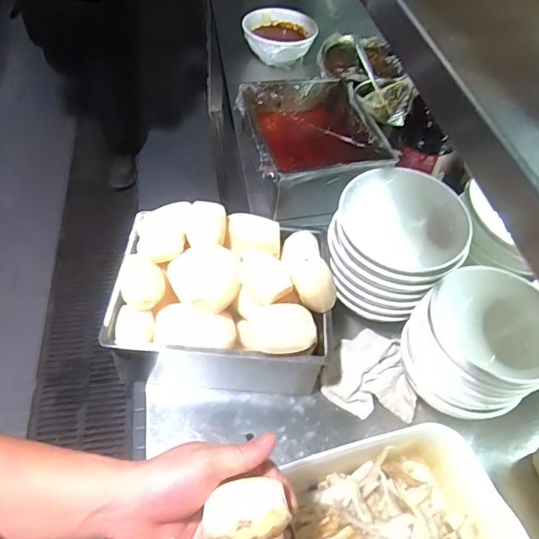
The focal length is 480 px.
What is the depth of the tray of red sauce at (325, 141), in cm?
99.1
